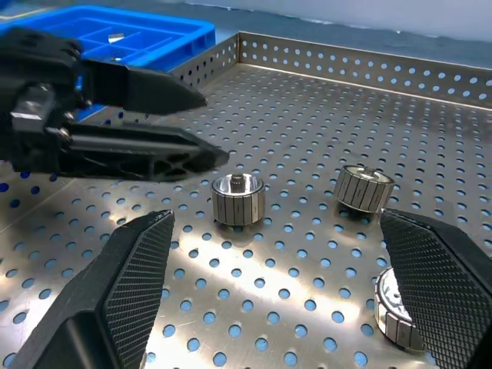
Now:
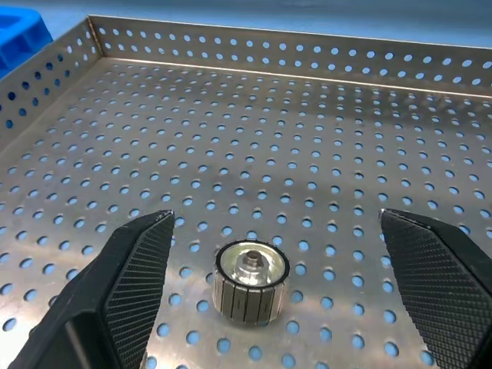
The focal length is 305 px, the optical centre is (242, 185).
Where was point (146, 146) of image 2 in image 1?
[273, 118]
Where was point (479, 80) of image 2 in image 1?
out of view
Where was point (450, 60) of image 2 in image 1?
out of view
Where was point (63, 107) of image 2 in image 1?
[212, 88]
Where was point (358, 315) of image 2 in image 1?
hidden
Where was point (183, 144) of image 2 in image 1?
[301, 120]
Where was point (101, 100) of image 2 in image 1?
[238, 88]
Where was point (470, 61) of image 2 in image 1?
out of view
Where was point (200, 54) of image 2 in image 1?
[315, 67]
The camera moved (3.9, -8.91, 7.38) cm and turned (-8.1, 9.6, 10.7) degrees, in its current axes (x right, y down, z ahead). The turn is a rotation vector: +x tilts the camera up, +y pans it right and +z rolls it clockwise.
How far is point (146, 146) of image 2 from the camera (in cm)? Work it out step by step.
In image 1: (273, 118)
Lens distortion: small
Corrected for the turn = (273, 118) rotated by (8.1, -9.6, -10.7) degrees = (204, 71)
Parallax in y = 71 - 146 = -75 px
Pixels from centre = 71 - 185 = -114 px
Depth = (focal length * move down - pixels from centre * move ahead) / parallax = (305 * (-8.91) - (-114) * 7.38) / (-75) = (-2717.55 - (-841.32)) / (-75) = -1876.23 / (-75) = 25.0 cm
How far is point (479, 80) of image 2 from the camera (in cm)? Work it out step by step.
In image 1: out of view, so can't triangulate
Depth: about 27.8 cm
